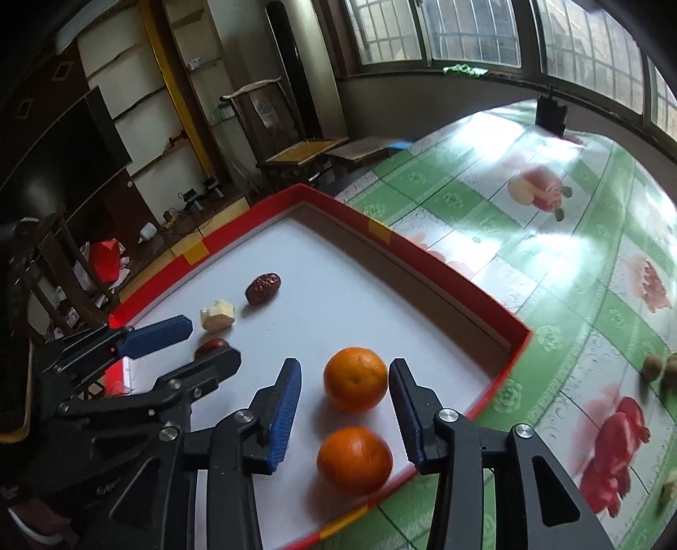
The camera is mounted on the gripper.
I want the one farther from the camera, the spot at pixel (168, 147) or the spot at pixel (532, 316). the spot at pixel (168, 147)
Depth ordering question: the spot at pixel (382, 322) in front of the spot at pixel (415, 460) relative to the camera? nope
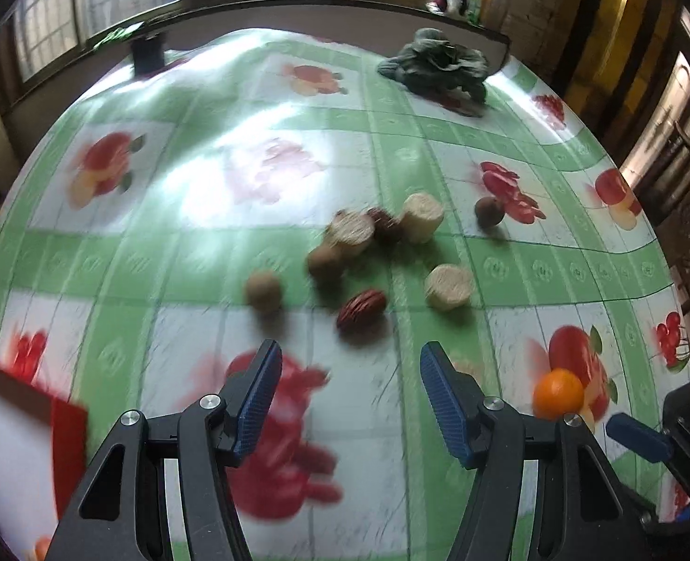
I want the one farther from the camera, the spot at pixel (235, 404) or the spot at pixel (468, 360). the spot at pixel (468, 360)
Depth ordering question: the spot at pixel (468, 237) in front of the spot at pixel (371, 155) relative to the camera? yep
